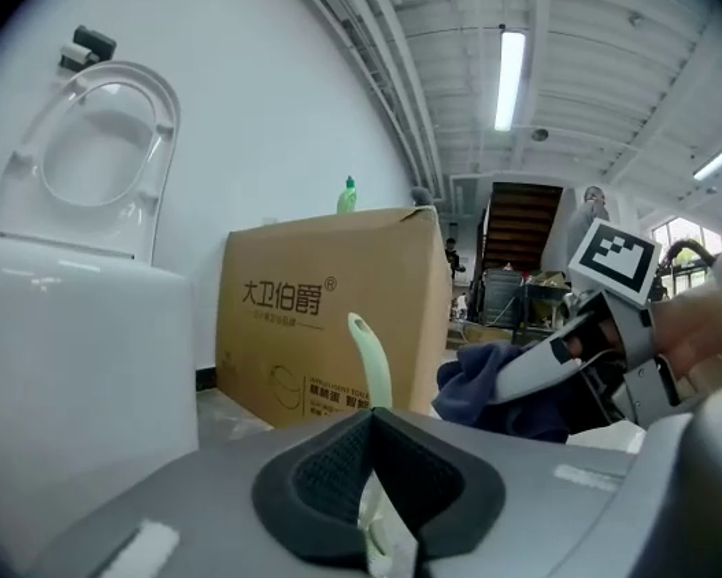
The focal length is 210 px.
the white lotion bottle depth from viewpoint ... can't see any white lotion bottle
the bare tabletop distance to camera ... not found
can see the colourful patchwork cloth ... false
the green bottle z-depth ... 0.68 m
range to the spot at pixel [515, 177] ... 2.40 m
